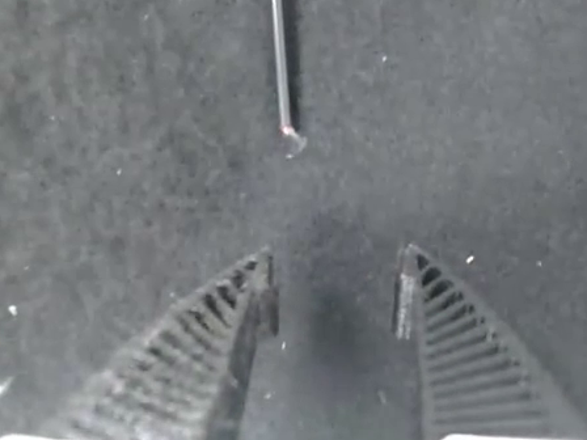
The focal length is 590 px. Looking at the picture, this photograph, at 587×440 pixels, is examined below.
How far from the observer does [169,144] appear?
0.442ft

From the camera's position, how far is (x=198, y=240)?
134 millimetres

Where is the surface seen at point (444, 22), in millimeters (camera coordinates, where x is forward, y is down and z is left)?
(130, -44, -34)

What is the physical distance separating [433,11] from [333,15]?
22 mm

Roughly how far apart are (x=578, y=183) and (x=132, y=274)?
3.94 inches

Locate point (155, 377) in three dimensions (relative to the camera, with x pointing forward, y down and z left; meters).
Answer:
(0.092, 0.024, 0.021)

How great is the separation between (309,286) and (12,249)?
0.220 ft

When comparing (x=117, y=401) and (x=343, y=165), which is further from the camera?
(x=343, y=165)

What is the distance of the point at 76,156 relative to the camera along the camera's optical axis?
137 millimetres

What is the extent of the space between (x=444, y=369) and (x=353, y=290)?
0.041m

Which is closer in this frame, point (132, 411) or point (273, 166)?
point (132, 411)

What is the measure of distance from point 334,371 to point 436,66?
7.1cm

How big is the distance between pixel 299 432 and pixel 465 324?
0.166 feet

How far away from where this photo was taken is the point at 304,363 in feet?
0.433

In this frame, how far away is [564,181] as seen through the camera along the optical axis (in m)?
0.128

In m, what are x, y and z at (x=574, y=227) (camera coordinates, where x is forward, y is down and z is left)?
(0.127, 0.002, -0.061)

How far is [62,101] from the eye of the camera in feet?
0.450

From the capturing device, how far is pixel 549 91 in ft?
0.421

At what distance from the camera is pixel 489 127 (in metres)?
0.129

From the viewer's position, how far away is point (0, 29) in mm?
139

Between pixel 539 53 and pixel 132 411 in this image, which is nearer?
pixel 132 411
